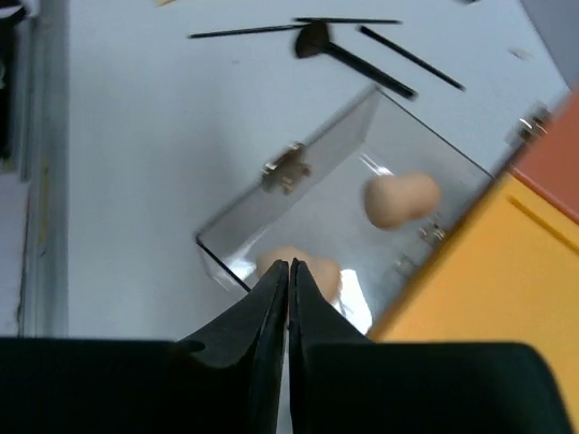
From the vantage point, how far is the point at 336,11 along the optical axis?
2.072ft

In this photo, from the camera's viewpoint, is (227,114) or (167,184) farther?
(227,114)

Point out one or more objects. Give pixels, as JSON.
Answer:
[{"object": "drawer", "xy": [287, 202]}]

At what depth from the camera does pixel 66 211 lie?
46.0 centimetres

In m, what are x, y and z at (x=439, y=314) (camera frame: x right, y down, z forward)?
(0.076, 0.049, 0.209)

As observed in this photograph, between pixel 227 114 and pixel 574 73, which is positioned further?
pixel 574 73

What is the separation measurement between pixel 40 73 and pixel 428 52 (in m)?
0.527

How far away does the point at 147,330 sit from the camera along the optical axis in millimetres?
413

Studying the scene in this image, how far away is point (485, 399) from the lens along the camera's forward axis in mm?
30

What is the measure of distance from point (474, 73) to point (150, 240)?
1.664ft

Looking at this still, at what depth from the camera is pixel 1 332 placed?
0.395 m

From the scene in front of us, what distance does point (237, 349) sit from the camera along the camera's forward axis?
2.87 inches

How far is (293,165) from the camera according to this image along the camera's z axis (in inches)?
11.02

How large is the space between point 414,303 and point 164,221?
0.323 meters

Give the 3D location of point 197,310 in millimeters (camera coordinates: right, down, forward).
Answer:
(-93, 95, 426)

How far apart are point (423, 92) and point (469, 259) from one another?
419mm

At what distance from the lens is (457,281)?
21.7 cm

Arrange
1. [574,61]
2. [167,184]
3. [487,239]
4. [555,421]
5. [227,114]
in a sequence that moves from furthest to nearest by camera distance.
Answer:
[574,61] → [227,114] → [167,184] → [487,239] → [555,421]
